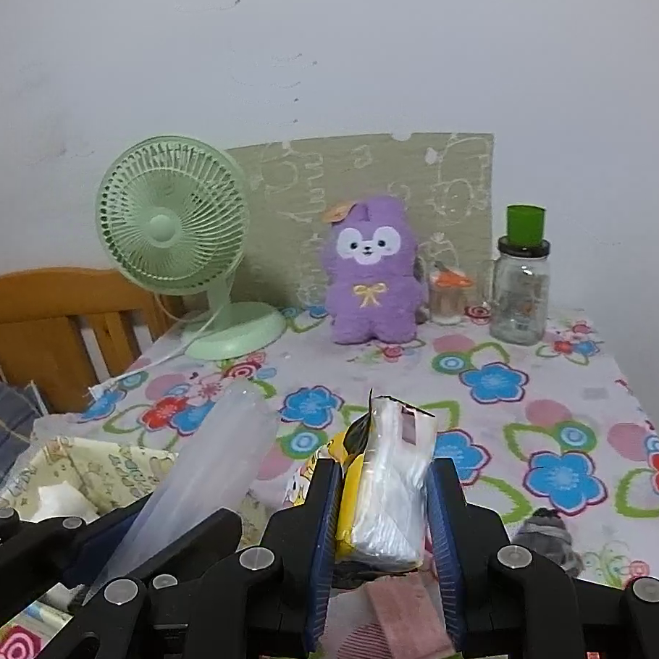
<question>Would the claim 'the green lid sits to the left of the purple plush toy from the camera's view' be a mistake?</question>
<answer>Yes.</answer>
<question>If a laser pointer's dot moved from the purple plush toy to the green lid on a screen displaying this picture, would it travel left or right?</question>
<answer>Right.</answer>
